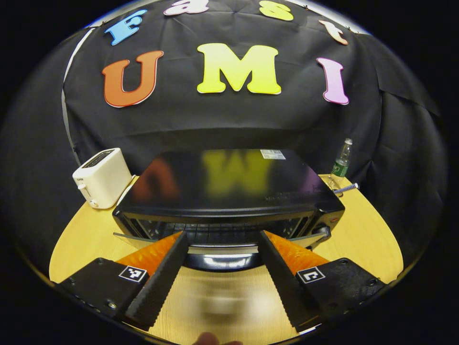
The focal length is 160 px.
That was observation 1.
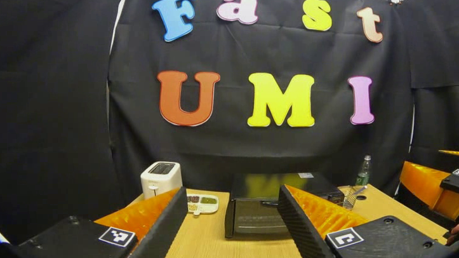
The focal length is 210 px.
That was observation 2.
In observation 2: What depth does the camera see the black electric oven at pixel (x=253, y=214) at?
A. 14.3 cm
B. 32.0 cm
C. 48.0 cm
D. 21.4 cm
C. 48.0 cm
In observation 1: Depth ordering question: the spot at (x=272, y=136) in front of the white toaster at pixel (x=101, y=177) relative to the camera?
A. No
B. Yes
A. No
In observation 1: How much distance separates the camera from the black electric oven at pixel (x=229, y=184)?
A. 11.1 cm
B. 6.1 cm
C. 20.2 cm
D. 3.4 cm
C. 20.2 cm
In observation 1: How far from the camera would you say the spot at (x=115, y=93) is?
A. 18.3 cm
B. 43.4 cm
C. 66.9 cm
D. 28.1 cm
B. 43.4 cm
